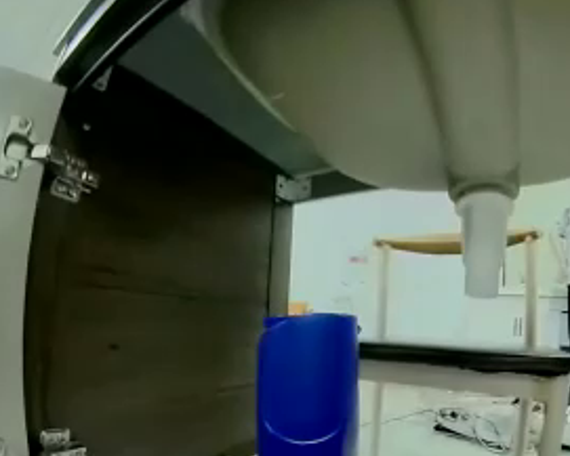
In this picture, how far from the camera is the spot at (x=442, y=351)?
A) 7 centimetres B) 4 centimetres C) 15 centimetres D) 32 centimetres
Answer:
D) 32 centimetres
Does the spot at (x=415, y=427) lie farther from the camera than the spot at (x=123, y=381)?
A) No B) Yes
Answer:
B) Yes
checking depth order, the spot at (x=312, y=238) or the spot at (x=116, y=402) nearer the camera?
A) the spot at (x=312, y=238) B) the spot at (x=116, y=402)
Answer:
B) the spot at (x=116, y=402)
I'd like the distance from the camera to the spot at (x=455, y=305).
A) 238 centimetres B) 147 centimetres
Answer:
A) 238 centimetres
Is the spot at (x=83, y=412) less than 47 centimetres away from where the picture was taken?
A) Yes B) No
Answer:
A) Yes
